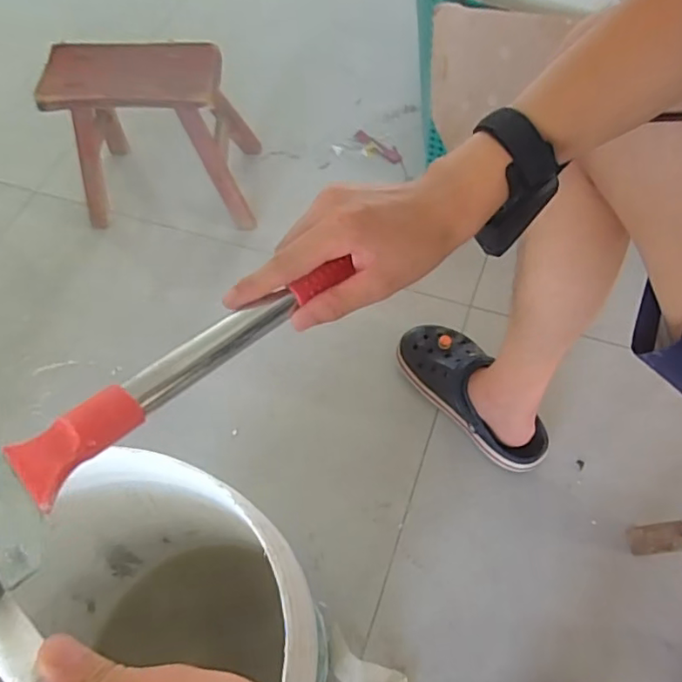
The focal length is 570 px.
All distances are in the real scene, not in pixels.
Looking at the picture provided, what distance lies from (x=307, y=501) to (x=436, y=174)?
534mm

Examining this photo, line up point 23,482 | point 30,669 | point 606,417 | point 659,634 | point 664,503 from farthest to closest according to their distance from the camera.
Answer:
point 606,417 > point 664,503 > point 659,634 > point 23,482 > point 30,669

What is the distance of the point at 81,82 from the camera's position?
0.942m

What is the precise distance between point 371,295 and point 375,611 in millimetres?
512

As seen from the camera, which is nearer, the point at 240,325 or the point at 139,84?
the point at 240,325

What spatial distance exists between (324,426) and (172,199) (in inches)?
20.42

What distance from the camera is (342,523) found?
0.766m

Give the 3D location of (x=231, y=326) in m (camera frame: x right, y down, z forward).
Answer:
(-0.061, -0.005, 0.350)

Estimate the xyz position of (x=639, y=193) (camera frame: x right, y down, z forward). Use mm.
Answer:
(240, -113, 441)

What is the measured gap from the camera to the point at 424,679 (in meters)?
0.648

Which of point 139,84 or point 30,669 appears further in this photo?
point 139,84

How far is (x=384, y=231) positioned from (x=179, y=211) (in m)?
0.825

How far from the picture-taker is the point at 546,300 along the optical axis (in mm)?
581

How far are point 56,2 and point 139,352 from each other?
4.372ft

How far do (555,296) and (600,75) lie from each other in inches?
9.68

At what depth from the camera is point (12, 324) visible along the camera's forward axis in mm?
989

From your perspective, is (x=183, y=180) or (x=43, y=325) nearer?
(x=43, y=325)

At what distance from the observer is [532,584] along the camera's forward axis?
706 millimetres

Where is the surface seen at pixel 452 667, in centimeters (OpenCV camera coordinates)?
(14.3, 41.7, 65.5)

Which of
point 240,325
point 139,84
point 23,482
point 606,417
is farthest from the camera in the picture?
point 139,84

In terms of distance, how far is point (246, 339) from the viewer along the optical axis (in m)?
0.351

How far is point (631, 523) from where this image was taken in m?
0.720

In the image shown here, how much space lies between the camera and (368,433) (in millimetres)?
851
